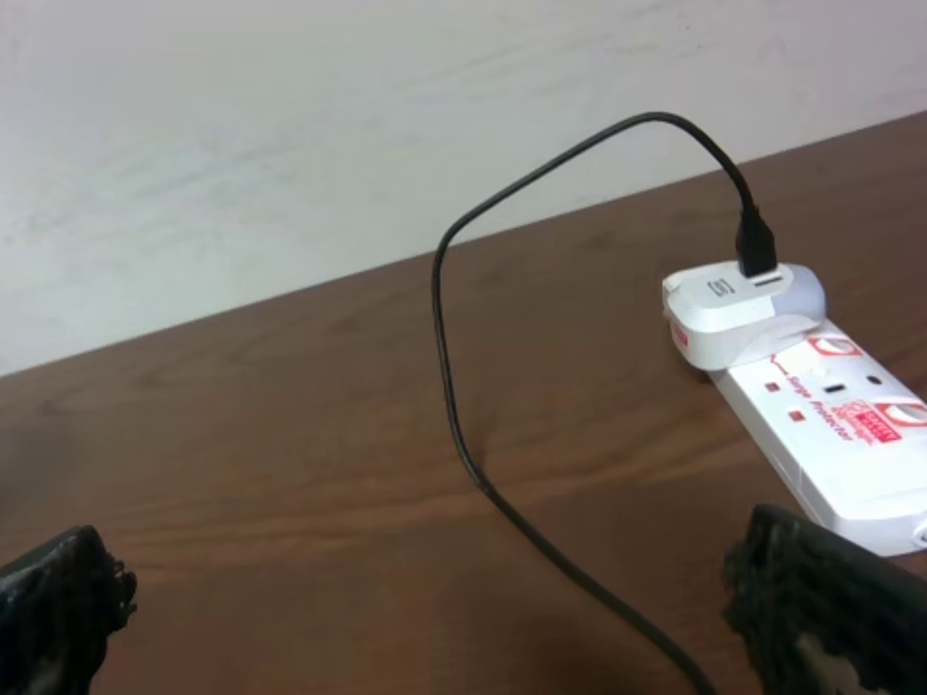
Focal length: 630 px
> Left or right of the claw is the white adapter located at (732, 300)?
right
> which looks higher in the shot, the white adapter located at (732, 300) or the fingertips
the white adapter located at (732, 300)
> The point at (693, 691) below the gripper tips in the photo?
yes
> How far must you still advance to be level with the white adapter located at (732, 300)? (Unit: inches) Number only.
9
